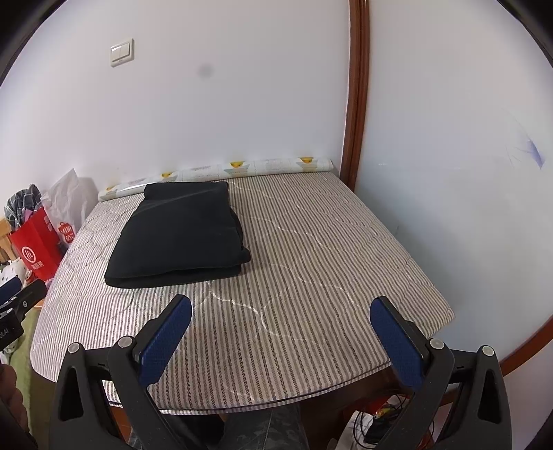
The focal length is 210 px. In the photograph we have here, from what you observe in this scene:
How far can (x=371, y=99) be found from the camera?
1.907ft

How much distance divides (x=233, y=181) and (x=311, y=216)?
0.298 m

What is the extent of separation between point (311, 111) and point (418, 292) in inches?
24.62

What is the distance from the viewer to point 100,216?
0.527 meters

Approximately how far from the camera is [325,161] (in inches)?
28.44

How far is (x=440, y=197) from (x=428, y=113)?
0.219m

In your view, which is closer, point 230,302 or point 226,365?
point 226,365

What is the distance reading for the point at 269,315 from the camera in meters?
0.310

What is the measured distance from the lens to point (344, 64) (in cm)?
56.5

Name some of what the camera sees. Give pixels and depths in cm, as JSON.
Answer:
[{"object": "cover", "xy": [329, 249], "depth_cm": 42.8}]

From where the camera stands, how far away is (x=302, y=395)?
212mm

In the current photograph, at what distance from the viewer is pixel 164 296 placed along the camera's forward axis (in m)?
0.323

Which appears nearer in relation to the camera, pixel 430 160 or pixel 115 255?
pixel 115 255

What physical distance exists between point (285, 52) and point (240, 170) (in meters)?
0.429

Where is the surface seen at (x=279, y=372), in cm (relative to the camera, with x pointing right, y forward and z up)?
(0.3, 23.7, -19.4)

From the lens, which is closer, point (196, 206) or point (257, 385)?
point (257, 385)

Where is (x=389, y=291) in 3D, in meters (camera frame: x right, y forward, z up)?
(0.207, 0.339, -0.119)

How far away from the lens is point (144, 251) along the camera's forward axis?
327 millimetres
